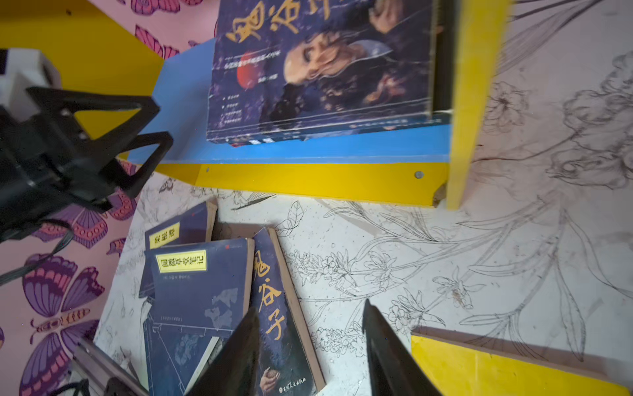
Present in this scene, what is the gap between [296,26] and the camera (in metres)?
0.198

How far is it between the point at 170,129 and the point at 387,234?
1.161ft

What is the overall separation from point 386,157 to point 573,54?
0.884 ft

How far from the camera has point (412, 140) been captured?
0.520 ft

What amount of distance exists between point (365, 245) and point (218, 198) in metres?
0.322

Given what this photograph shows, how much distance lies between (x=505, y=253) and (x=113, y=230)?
2.873ft

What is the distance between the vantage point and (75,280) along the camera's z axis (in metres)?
0.577

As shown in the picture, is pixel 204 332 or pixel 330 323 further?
pixel 204 332

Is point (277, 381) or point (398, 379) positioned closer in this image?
point (398, 379)

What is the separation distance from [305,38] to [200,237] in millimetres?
372

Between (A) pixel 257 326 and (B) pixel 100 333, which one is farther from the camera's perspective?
(B) pixel 100 333

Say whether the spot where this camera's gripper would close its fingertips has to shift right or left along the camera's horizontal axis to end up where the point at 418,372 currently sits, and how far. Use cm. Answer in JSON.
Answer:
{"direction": "right", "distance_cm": 3.1}

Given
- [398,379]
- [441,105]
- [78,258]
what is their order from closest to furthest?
[398,379] → [441,105] → [78,258]

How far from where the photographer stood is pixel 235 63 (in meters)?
0.226

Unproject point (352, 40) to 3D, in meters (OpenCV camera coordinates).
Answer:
(0.032, -0.108, 0.168)

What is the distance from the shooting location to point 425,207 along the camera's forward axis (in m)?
0.270

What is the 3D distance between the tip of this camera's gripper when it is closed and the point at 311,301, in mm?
238

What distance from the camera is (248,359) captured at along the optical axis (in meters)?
0.078

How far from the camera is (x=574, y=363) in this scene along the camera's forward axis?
0.186 metres

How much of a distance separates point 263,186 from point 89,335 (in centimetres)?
65.8

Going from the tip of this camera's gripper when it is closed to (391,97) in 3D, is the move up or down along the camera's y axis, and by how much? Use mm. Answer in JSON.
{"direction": "up", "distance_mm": 108}

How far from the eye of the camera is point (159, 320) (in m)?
0.384

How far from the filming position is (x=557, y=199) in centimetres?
21.9

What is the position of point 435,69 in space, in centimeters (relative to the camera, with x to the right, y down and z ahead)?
(7.8, -7.2, 13.9)

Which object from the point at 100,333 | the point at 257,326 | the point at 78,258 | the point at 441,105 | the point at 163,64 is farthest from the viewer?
the point at 78,258

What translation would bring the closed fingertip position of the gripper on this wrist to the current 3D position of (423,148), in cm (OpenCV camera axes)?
(7.9, -7.9, 6.0)

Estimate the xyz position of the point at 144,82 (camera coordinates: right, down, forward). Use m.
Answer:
(-0.307, -0.190, 0.412)
